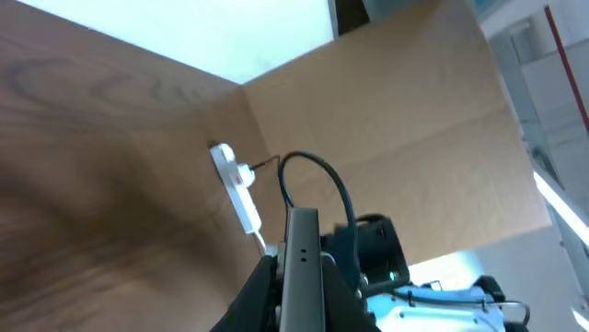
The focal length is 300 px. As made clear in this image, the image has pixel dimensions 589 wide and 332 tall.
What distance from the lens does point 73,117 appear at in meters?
0.350

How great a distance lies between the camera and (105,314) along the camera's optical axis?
0.984 feet

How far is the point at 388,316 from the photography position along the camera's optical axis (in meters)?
0.310

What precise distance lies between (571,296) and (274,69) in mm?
3797

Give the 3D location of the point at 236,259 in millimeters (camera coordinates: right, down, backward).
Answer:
(-119, 182, -584)

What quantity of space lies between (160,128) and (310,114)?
59.8 centimetres

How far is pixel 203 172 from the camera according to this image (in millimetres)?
592

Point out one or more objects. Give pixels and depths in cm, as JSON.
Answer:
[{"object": "cardboard wall", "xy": [396, 121], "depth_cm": 97.3}]

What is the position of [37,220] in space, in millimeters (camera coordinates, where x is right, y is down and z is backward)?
(-239, 50, -272)

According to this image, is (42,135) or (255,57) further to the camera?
(255,57)

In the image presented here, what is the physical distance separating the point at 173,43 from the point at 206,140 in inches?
7.99

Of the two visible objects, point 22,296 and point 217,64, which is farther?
point 217,64

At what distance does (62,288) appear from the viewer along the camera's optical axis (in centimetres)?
27.1

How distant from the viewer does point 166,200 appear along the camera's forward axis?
0.453 meters

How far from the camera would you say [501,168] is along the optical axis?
93.0 cm

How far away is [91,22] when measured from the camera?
427 millimetres

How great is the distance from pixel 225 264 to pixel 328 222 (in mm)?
585
